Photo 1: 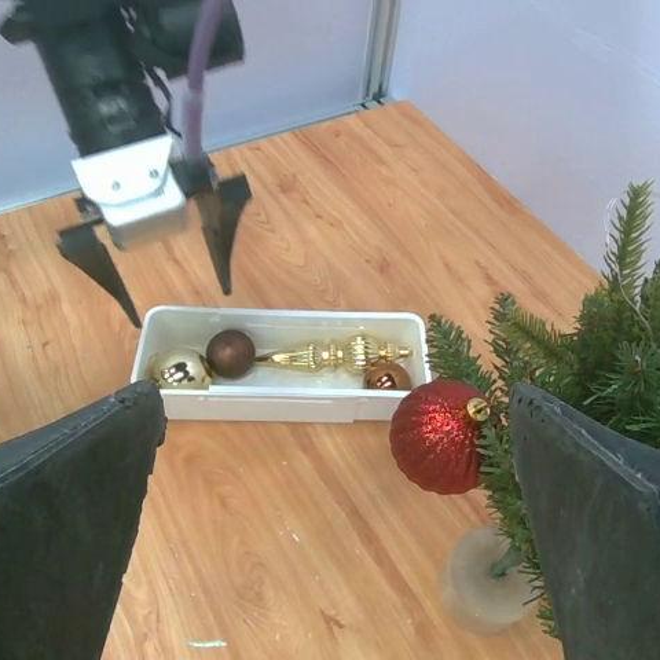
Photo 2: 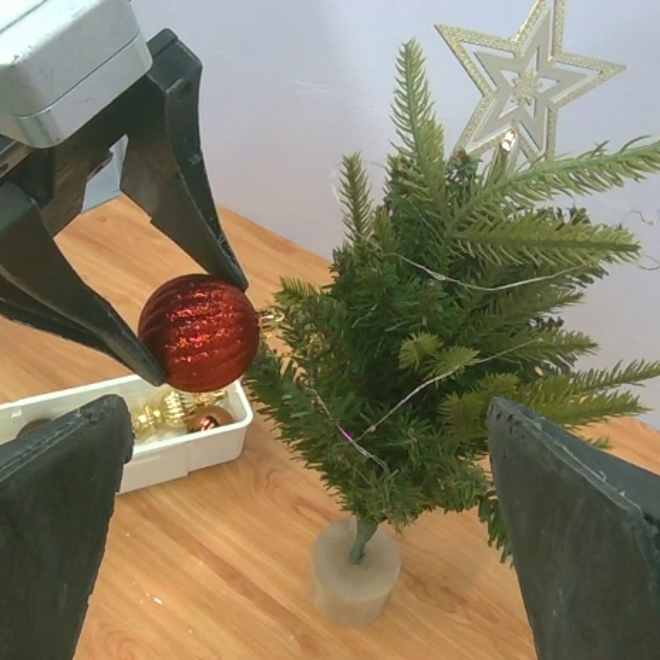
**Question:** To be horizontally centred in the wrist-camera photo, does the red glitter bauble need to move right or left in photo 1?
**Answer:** left

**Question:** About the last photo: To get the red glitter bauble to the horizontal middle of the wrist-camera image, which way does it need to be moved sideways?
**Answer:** right

